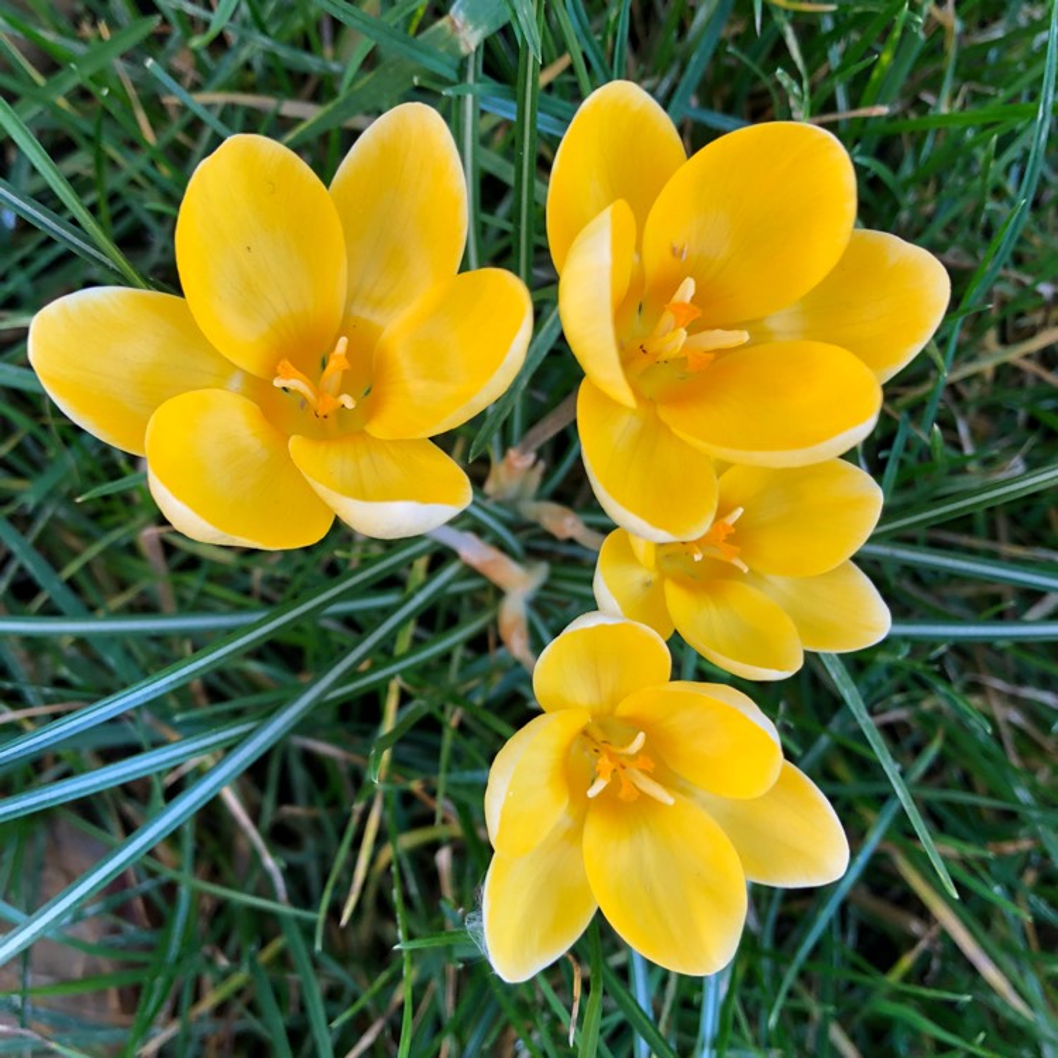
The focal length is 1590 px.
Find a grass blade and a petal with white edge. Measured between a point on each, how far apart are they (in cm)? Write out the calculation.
Grass blade: pixel (888, 765), depth: about 22.3 cm
Petal with white edge: pixel (776, 404), depth: about 20.5 cm
Offset across the image: about 5.3 cm
Depth offset = 22.3 - 20.5 = 1.8 cm
Distance = sqrt(offset across the image^2 + depth offset^2) = sqrt(5.3^2 + 1.8^2) = 5.6 cm
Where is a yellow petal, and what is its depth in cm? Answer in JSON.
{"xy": [261, 257], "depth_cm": 19.9}
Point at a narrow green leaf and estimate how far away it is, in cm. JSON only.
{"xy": [847, 882], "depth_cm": 26.3}
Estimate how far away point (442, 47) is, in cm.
20.9
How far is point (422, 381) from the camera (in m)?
0.203
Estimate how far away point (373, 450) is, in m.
0.203
